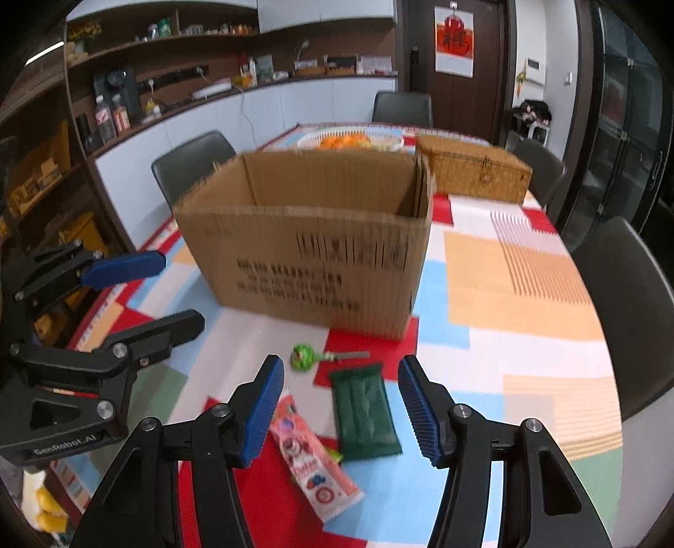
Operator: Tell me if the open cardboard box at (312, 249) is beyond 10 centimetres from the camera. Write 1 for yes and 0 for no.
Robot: 1
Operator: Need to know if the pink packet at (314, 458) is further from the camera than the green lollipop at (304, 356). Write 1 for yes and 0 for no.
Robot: 0
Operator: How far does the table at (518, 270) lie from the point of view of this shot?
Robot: 33.1 centimetres
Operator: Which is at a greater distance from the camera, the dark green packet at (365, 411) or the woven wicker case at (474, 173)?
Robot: the woven wicker case
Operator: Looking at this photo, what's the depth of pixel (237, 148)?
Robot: 133.0 centimetres
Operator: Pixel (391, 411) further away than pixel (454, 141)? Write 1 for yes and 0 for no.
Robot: 0
